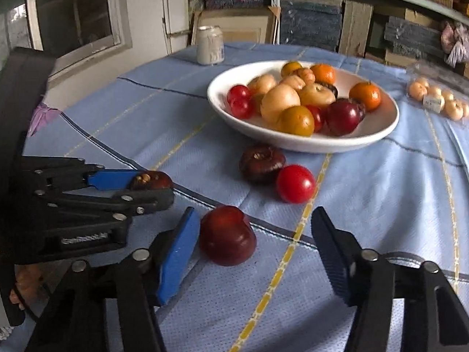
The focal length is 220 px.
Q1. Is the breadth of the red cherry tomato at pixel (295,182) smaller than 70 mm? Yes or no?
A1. yes

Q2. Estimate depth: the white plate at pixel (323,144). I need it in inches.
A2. 7.3 in

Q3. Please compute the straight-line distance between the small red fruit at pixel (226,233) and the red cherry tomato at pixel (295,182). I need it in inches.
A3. 2.7 in

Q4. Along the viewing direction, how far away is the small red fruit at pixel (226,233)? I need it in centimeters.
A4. 12.9 cm

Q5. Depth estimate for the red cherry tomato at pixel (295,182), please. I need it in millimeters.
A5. 170 mm

